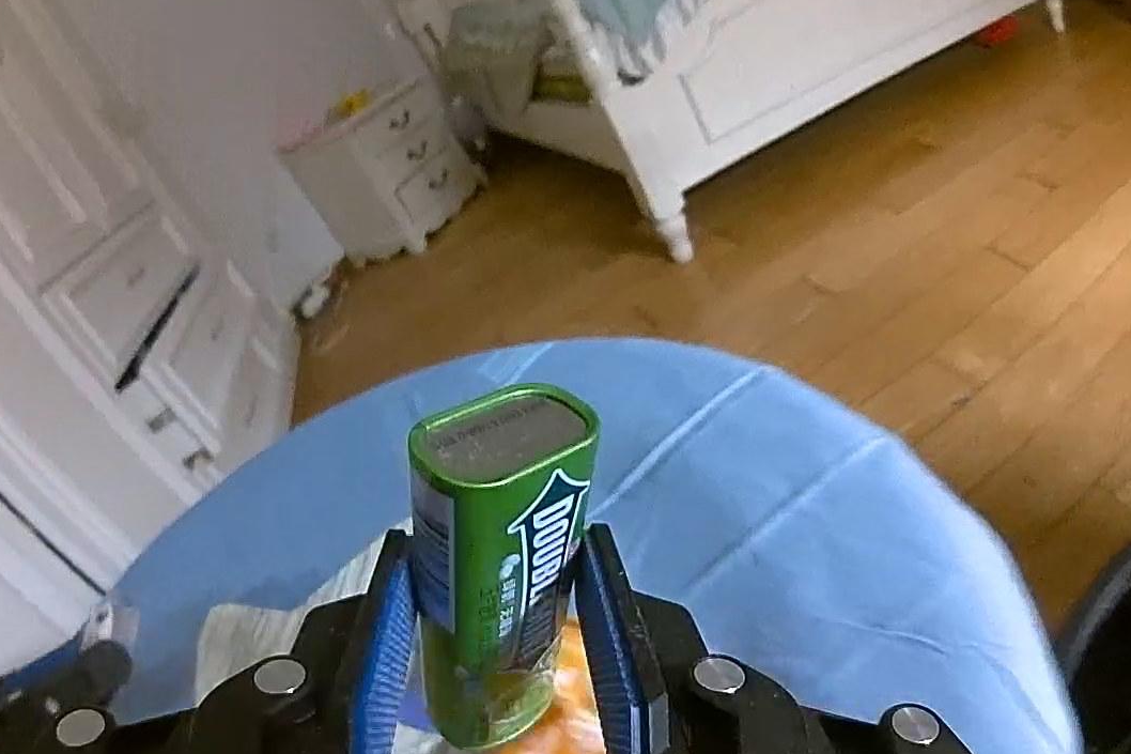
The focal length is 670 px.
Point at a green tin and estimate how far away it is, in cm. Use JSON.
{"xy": [500, 538], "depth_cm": 10.1}
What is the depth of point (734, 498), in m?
0.238
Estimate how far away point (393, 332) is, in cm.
211.5
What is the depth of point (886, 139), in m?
1.478
